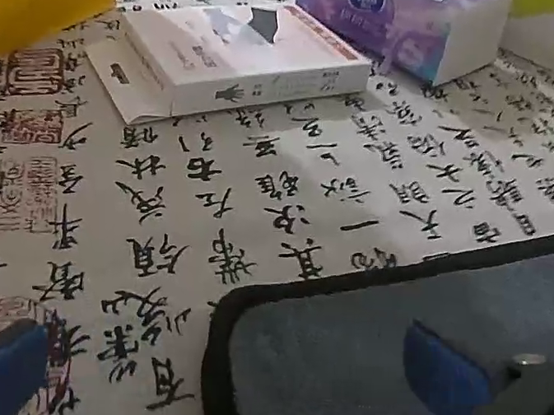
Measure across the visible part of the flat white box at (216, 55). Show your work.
Real size ≈ 15.5 cm
Edge pixels: (96, 73), (339, 38)
Apparent size = √((339 - 96)² + (73 - 38)²) = 246 px
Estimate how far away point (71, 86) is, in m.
0.34
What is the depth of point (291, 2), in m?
0.49
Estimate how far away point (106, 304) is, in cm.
22.7
